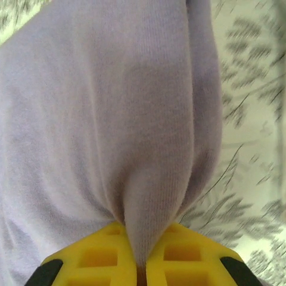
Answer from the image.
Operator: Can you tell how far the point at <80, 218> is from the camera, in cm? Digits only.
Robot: 15.1
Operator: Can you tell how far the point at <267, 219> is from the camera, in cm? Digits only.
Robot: 16.3
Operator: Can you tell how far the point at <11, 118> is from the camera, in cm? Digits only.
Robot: 16.9
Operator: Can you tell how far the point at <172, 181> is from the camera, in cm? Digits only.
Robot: 7.5
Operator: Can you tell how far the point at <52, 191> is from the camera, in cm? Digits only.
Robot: 16.0
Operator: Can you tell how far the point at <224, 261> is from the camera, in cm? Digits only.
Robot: 6.1
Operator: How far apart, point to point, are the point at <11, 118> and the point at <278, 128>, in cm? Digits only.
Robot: 19.4
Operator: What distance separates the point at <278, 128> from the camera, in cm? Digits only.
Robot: 16.6
